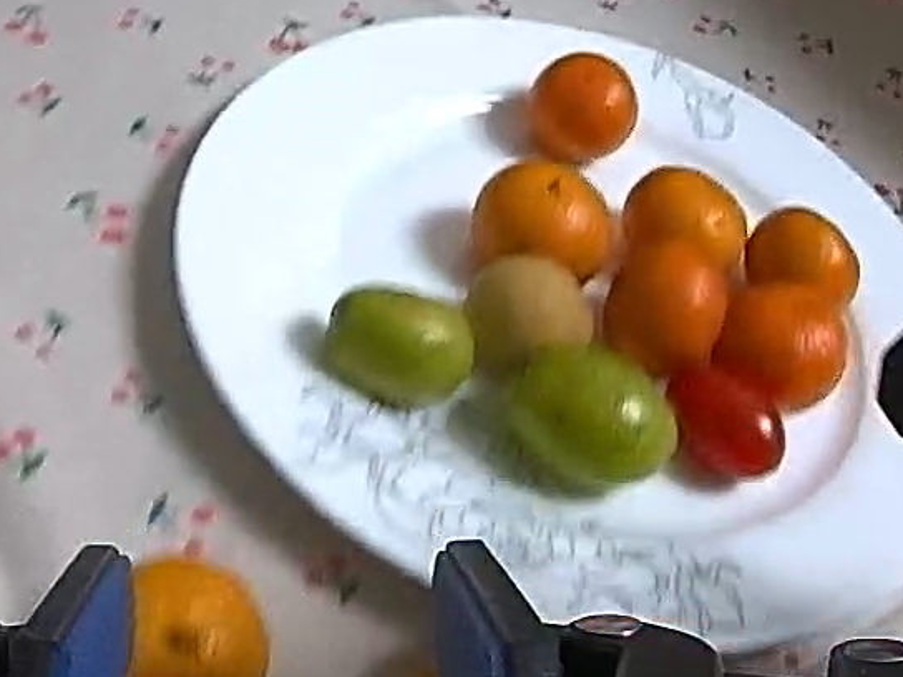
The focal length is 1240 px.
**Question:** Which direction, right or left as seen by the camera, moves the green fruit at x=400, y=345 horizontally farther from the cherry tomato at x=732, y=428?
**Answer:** Left.

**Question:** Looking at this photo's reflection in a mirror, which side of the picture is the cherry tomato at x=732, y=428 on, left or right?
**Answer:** Left.

